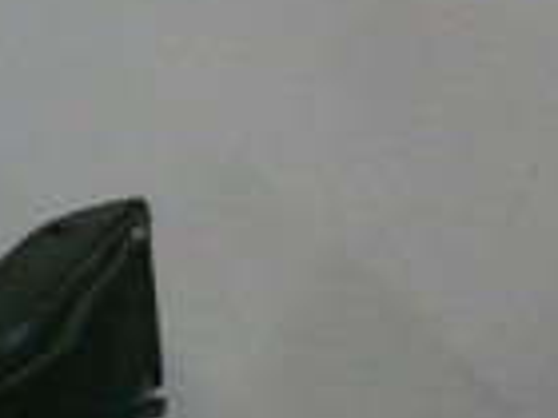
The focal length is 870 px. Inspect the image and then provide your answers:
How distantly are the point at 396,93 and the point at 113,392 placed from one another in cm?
6.9

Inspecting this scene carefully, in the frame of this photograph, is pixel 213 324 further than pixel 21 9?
No

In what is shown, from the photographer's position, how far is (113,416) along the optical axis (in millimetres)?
84

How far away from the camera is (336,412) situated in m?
0.12

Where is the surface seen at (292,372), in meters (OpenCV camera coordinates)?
(0.002, 0.022, 0.120)

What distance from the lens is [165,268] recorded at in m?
0.13

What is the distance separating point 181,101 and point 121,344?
0.194ft

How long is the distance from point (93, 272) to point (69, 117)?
0.200 ft

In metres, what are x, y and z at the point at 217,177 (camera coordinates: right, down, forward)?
(-0.009, -0.005, 0.132)

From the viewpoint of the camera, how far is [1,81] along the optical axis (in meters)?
0.14

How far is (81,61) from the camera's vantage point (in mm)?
141

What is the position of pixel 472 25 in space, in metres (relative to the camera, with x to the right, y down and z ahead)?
(0.031, -0.030, 0.137)

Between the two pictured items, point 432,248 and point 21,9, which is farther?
point 21,9

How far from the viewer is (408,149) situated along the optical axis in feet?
0.43

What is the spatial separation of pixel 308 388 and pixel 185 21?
6.2 cm

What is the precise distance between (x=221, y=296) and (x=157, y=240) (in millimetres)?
13

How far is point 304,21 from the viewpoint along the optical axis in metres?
0.14

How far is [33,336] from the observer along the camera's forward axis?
7.2cm

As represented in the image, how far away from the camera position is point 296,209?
0.13m

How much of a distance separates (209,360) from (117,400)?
3.7 centimetres
